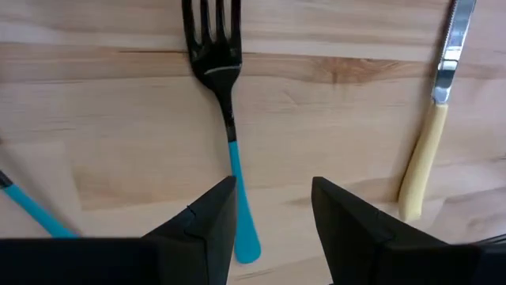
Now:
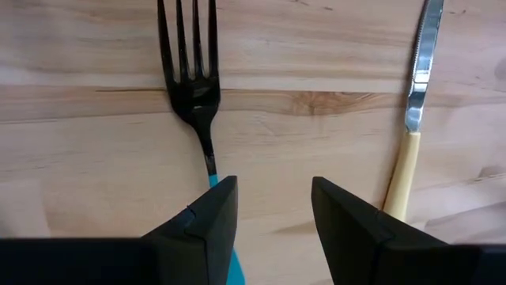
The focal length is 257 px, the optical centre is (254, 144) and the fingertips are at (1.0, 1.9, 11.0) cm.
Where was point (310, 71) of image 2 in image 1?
[335, 35]
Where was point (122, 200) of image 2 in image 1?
[145, 166]
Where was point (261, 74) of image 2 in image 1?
[284, 38]
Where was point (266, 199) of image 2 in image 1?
[283, 168]
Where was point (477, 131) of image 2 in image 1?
out of view
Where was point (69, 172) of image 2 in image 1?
[94, 135]
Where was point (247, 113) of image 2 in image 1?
[269, 79]
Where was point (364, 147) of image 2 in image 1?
[387, 119]
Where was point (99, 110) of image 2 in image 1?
[121, 72]
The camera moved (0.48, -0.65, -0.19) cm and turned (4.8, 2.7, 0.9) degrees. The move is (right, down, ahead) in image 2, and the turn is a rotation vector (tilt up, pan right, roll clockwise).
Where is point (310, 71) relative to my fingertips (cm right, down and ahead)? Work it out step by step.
Same point in image 1: (335, 35)
Lens distortion: small, but the point shifts too little to triangulate reliably
Depth by eye: about 15.2 cm
Right of the camera = (x - centre x) * depth / focal length = (310 - 254) * 15.2 / 257 = 3.3 cm
Down from the camera = (y - centre y) * depth / focal length = (71 - 144) * 15.2 / 257 = -4.3 cm
Offset = (right, down, depth) - fingertips = (3.3, -4.3, 15.2) - (1.0, 1.9, 11.0) = (2.3, -6.2, 4.2) cm
If I closed now, would that point be between the fingertips? no
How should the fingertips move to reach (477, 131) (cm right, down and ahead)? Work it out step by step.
Same point in image 1: out of view, so can't triangulate
Depth by eye: about 24.1 cm
Right of the camera: about 21.3 cm
Down from the camera: about -1.3 cm
Offset = (right, down, depth) - fingertips = (21.3, -1.3, 24.1) - (1.0, 1.9, 11.0) = (20.3, -3.2, 13.1) cm
If I closed now, would that point be between the fingertips? no
